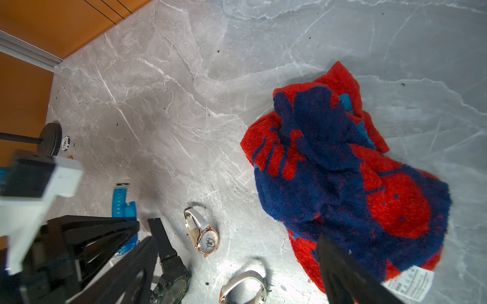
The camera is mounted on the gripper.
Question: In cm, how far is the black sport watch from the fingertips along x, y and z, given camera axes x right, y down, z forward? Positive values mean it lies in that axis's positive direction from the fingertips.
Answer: -9.0, 12.2, 12.7

